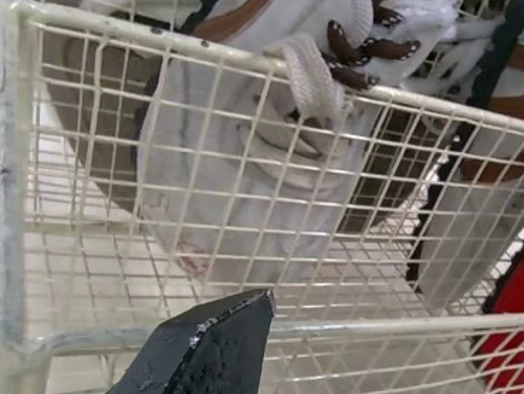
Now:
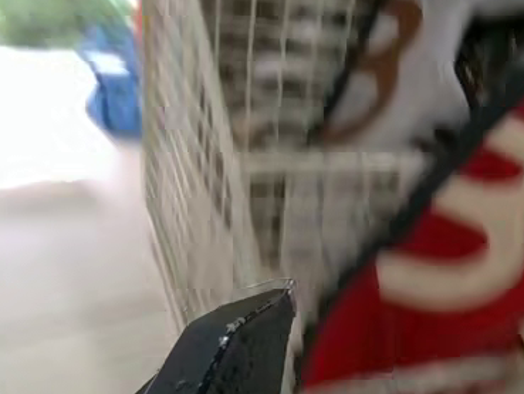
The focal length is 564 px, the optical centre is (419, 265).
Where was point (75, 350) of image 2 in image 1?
out of view
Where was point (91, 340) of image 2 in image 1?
out of view
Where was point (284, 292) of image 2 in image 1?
on the gripper
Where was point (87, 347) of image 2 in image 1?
out of view
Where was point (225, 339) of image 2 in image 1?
on the gripper
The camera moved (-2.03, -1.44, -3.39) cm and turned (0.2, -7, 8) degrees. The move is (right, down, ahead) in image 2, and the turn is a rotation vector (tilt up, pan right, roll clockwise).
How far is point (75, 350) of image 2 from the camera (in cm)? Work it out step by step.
Match in image 1: out of view, so can't triangulate
Depth by eye ≈ 23.7 cm
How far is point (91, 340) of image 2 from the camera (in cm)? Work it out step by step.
Match in image 1: out of view, so can't triangulate
Depth by eye ≈ 24.4 cm
